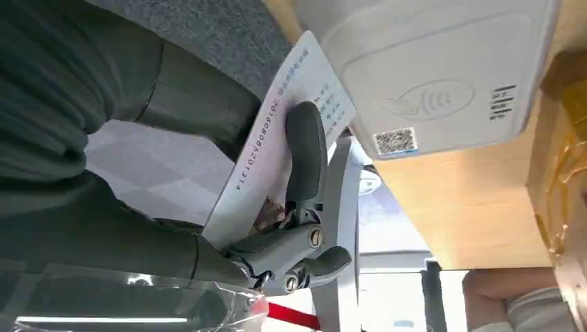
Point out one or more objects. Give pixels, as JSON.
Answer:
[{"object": "sensor", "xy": [437, 77]}, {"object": "card", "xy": [277, 138]}]

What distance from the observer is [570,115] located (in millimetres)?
150
